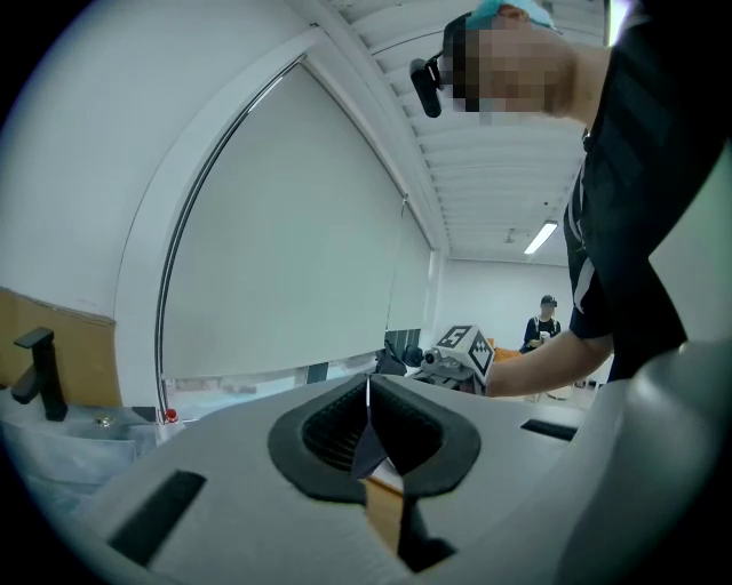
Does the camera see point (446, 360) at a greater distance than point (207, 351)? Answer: No
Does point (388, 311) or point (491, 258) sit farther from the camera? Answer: Point (491, 258)
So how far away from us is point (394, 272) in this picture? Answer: 203 centimetres
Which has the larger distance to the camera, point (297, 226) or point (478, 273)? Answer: Point (478, 273)
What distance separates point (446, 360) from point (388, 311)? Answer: 173 centimetres
